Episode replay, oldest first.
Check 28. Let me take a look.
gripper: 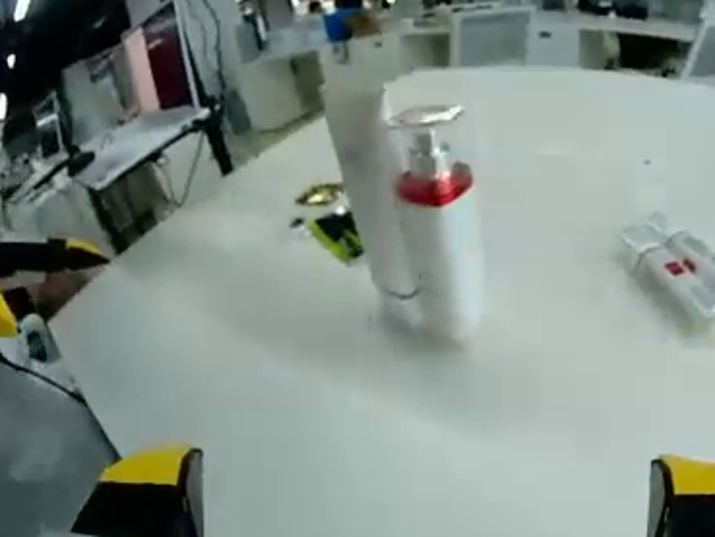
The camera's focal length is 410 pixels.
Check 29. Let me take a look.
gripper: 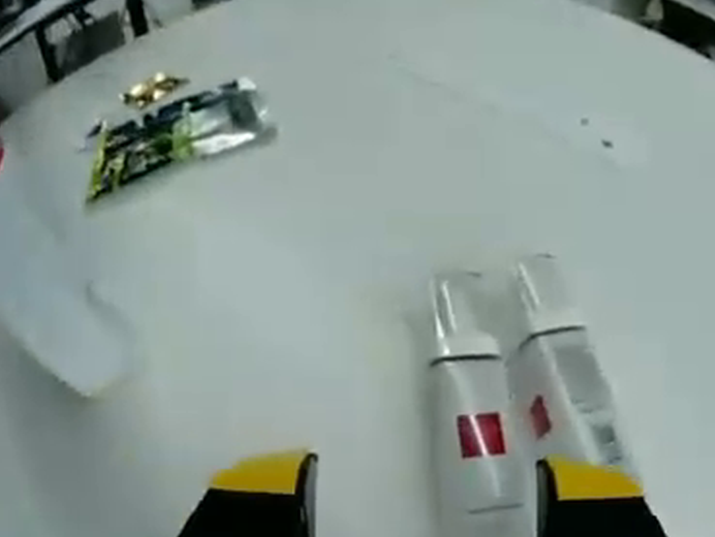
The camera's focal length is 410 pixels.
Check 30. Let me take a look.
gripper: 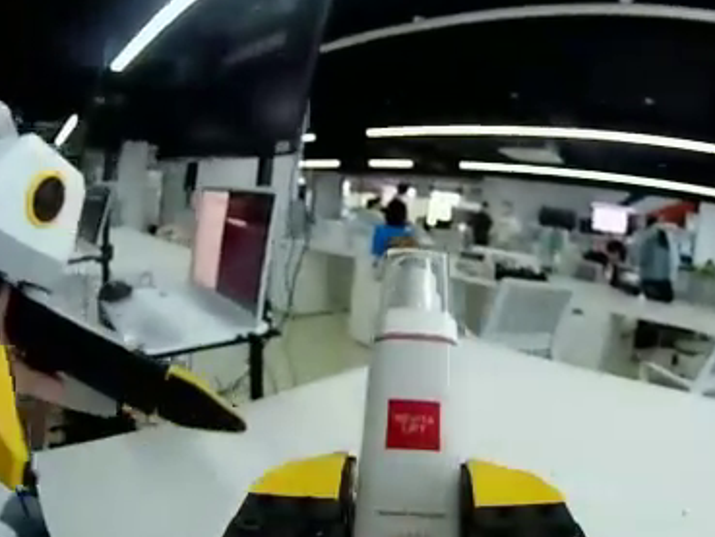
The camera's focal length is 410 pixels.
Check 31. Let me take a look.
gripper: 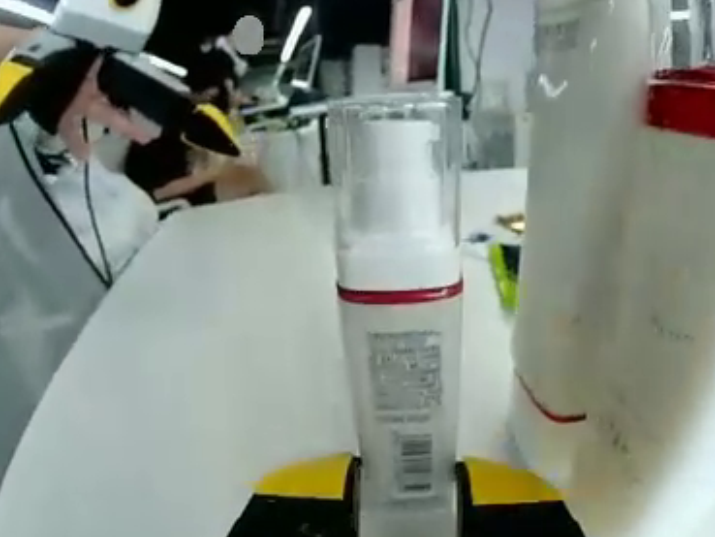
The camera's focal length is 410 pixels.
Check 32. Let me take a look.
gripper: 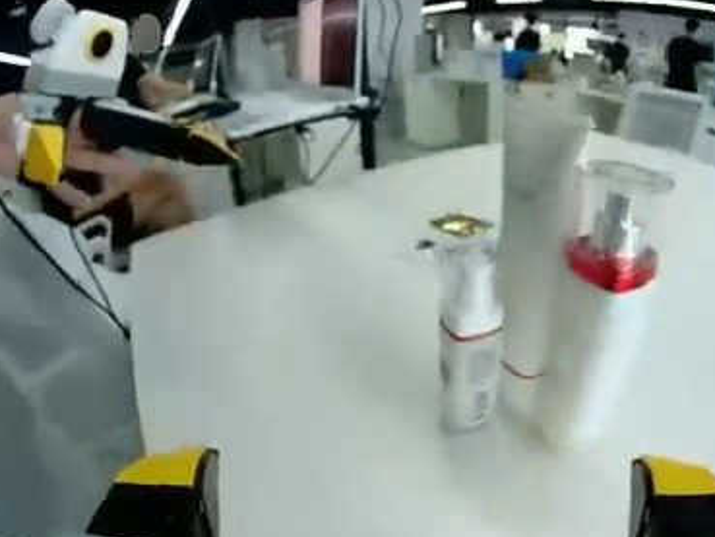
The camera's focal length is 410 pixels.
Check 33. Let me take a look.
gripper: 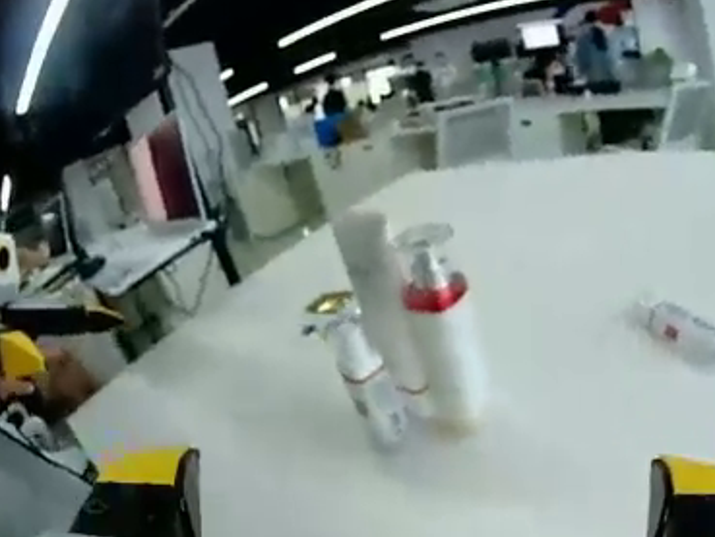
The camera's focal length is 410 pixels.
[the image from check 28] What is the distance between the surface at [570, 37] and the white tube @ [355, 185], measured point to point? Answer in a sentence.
As the crow flies, the surface at [570, 37] to the white tube @ [355, 185] is 225.9 cm.
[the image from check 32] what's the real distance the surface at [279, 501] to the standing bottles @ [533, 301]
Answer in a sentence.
A straight line from the surface at [279, 501] to the standing bottles @ [533, 301] would be 18.1 cm long.
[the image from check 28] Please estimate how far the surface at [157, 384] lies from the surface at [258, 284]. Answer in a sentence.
The surface at [157, 384] and the surface at [258, 284] are 15.2 cm apart.
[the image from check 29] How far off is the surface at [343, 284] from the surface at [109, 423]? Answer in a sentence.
Measured in 3D, the distance from the surface at [109, 423] to the surface at [343, 284] is 13.7 cm.
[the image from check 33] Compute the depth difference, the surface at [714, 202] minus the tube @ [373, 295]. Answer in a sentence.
Subtracting the depth of the tube @ [373, 295] from that of the surface at [714, 202] gives 19.7 cm.
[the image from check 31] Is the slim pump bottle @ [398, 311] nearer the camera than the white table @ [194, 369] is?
Yes.
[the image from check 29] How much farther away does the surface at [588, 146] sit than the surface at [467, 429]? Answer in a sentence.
The range offset of the surface at [588, 146] beyond the surface at [467, 429] is 14.7 cm.
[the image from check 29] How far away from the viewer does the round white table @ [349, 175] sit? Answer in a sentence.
The round white table @ [349, 175] lies at roughly 25.5 cm from the camera.
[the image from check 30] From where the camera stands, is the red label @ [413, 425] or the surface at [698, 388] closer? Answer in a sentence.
Comparing the red label @ [413, 425] with the surface at [698, 388], the nearer to the camera is the red label @ [413, 425].
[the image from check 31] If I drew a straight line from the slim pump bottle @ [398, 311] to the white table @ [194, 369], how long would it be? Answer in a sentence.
From the slim pump bottle @ [398, 311] to the white table @ [194, 369] it is 15.9 cm.
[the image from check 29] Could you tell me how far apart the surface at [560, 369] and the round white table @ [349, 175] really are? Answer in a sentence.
The Euclidean distance from the surface at [560, 369] to the round white table @ [349, 175] measures 17.3 cm.
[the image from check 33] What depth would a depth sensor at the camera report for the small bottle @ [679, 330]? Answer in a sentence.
The camera depth at the small bottle @ [679, 330] is 27.4 cm.
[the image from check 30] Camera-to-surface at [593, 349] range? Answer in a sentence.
From where the picture was taken, the surface at [593, 349] is about 205.7 cm away.
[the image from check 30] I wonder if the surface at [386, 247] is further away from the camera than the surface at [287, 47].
Yes.
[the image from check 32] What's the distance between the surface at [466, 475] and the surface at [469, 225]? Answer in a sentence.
Going straight from the surface at [466, 475] to the surface at [469, 225] covers 34.8 cm.
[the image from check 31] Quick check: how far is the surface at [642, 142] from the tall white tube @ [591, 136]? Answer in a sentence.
A straight line from the surface at [642, 142] to the tall white tube @ [591, 136] would be 2.0 cm long.
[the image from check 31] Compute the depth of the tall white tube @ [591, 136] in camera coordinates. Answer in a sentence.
Looking through the camera, the tall white tube @ [591, 136] is about 7.9 cm away.
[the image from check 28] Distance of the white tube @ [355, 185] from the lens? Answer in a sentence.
The white tube @ [355, 185] has a depth from the camera of 26.4 cm.
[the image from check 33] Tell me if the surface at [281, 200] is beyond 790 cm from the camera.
No.
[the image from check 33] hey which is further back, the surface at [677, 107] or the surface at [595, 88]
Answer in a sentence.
Out of the surface at [677, 107] and the surface at [595, 88], the one further from the camera is the surface at [595, 88].
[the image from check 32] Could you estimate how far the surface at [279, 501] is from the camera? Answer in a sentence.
The surface at [279, 501] lies at roughly 20.6 cm from the camera.
